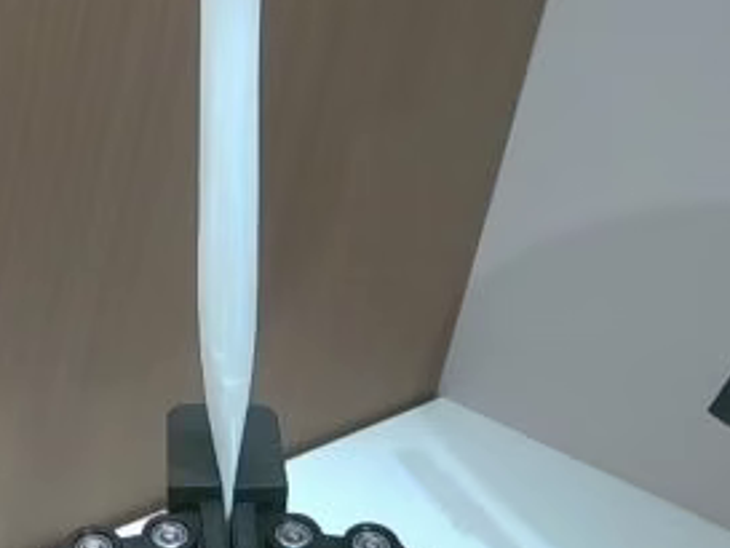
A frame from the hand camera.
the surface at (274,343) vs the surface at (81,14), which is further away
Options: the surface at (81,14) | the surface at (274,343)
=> the surface at (274,343)
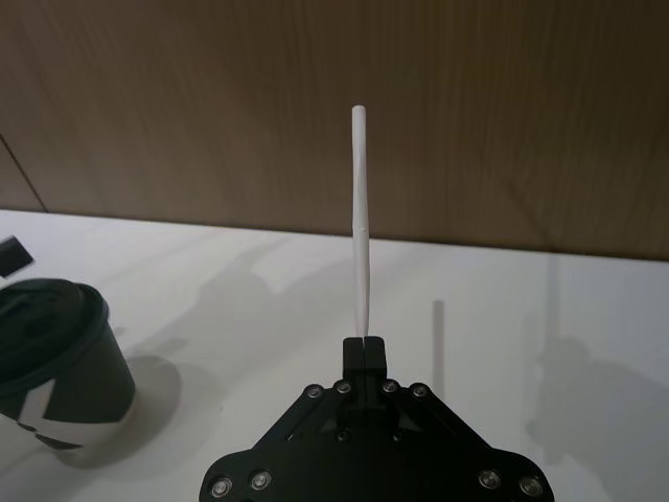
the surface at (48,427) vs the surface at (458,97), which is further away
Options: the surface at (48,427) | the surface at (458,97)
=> the surface at (458,97)
